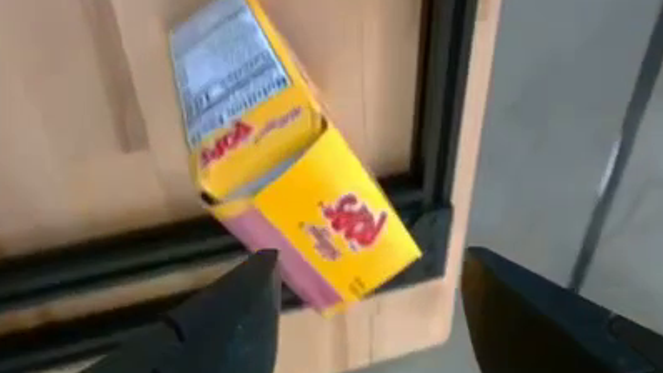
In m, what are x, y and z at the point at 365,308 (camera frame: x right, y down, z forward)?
(0.024, 0.084, 0.375)

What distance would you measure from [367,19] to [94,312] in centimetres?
22.0

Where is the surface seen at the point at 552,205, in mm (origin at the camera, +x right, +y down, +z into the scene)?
(703, 60, 1721)

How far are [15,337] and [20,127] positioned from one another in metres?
0.133

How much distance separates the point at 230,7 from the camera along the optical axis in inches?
8.13

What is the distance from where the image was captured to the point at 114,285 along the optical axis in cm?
28.3

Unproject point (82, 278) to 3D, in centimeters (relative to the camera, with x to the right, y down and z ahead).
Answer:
(-12.8, 4.7, 27.8)

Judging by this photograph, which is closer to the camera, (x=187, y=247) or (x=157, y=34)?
(x=157, y=34)

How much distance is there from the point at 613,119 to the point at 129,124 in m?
1.623

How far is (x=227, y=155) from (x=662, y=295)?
103.24 inches

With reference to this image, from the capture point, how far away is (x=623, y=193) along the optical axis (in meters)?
1.805

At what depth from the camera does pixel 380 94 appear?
11.20 inches

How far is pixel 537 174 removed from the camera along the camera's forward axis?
161.1 cm

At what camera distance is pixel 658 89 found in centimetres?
156.2

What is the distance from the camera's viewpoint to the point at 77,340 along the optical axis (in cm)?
30.4

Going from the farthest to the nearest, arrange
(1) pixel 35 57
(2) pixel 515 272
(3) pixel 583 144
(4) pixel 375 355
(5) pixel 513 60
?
(3) pixel 583 144
(5) pixel 513 60
(4) pixel 375 355
(1) pixel 35 57
(2) pixel 515 272

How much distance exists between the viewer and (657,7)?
139.0 centimetres

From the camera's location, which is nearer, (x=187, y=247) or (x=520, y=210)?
(x=187, y=247)

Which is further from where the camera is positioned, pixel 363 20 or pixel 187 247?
pixel 187 247

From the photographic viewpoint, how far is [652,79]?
1.532 metres

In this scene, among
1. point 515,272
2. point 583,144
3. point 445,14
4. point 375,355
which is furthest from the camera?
point 583,144

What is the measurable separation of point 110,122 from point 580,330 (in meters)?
0.229

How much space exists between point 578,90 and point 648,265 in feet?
3.425
